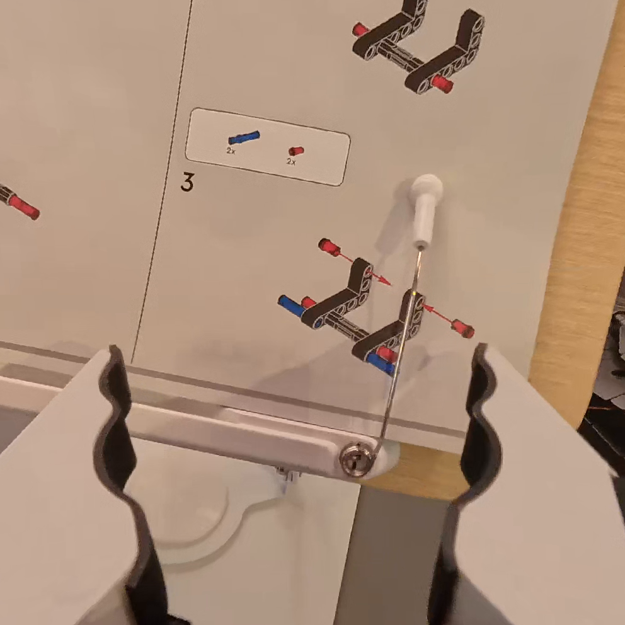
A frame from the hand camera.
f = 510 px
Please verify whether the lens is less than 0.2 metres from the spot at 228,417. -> Yes
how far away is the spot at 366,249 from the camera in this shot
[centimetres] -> 17.5
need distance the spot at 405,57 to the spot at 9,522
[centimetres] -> 17.2
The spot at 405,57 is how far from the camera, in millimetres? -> 179
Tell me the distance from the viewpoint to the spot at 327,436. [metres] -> 0.161
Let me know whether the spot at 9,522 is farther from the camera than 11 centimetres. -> No
